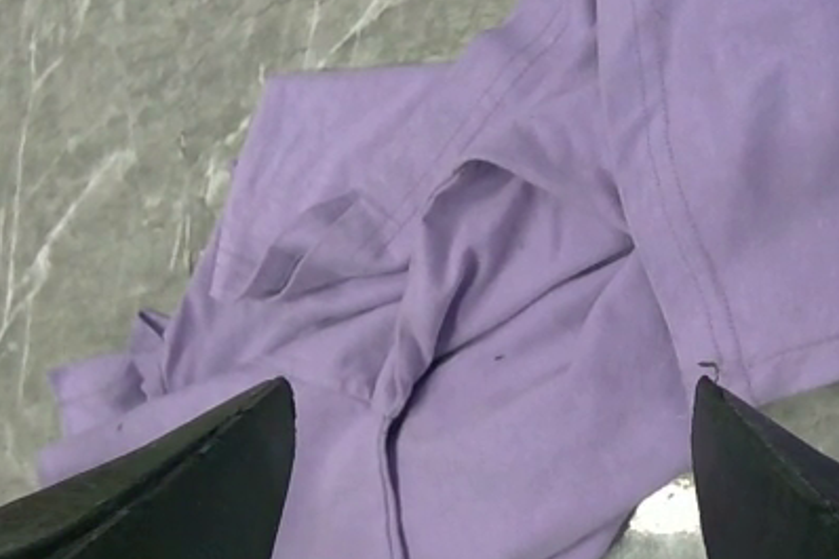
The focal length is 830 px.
[request] For the lavender cloth near [738, 144], what's the left/right correction for the gripper?
[reply] 70mm to the right
[request] how far ahead of the gripper tips is the lavender cloth near [738, 144] along its axis
[reply] 113mm
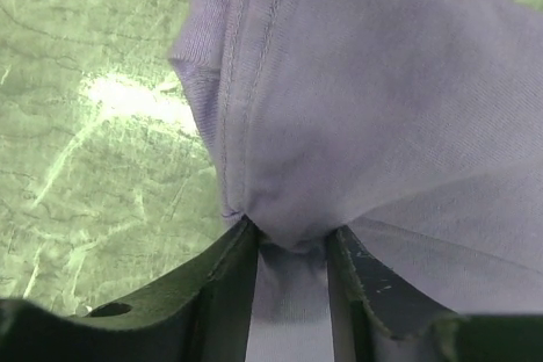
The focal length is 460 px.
[request] For the lavender cloth near [494, 145], what's the left/right correction for the gripper?
[reply] 64mm to the right
[request] how far ahead of the gripper tips is the lavender cloth near [494, 145] along its axis
[reply] 17mm
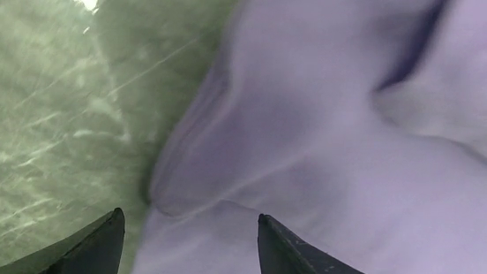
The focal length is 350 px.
[request] For the lavender cloth near [284, 137], what's the left/right correction for the gripper?
[reply] 42mm to the right
[request] how far ahead of the gripper tips is the lavender cloth near [284, 137] along its axis
[reply] 32mm
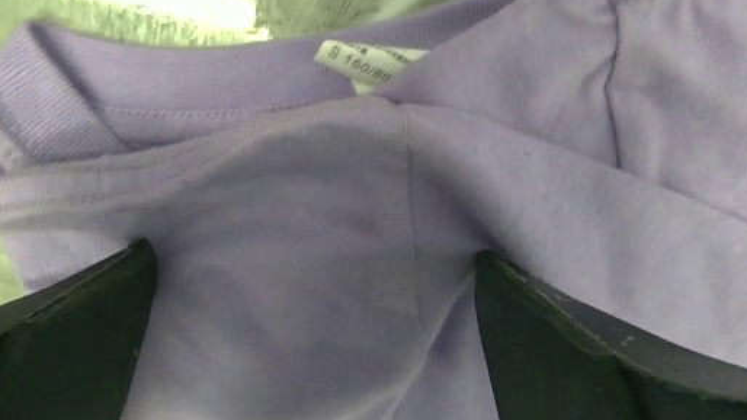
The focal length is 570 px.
[request] For the cloth near [593, 125], what's the left/right correction for the gripper?
[reply] 68mm to the right
[request] how far ahead of the gripper tips is the small white tag near [371, 66] along its axis
[reply] 25mm
